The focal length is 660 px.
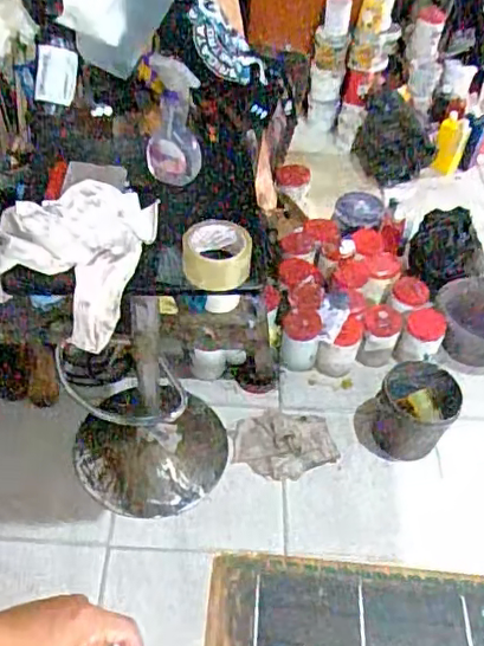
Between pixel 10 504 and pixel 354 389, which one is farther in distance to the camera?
pixel 354 389

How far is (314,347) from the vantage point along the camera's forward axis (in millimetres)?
1769

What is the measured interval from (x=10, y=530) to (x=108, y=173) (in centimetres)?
86.8

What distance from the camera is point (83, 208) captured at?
3.124ft

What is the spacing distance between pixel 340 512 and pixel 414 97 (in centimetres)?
176.5

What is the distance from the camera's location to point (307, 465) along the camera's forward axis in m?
1.584

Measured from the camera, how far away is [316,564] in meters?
0.656

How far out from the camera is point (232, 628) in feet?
2.002

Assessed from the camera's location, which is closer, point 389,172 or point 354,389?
point 354,389

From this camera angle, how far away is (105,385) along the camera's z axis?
5.499 ft

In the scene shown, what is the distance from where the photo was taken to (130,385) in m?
1.680

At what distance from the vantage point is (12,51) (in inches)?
43.70

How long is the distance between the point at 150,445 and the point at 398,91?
5.921ft

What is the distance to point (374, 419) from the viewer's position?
5.469 ft

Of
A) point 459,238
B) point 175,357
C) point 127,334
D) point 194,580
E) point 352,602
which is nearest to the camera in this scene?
point 352,602

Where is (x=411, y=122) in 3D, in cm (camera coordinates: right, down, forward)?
(65.5, -77.7, 260.3)

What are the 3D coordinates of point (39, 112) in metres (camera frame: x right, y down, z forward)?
(-0.366, -0.380, 1.194)

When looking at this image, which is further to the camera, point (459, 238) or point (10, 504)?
point (459, 238)

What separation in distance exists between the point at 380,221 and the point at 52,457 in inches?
46.05

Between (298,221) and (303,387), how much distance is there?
1.594 feet

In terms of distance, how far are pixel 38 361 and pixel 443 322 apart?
1.080 m

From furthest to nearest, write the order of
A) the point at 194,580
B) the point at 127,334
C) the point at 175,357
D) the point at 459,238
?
the point at 459,238, the point at 175,357, the point at 194,580, the point at 127,334

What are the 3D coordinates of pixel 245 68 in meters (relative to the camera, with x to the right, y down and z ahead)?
(0.006, -0.491, 1.284)
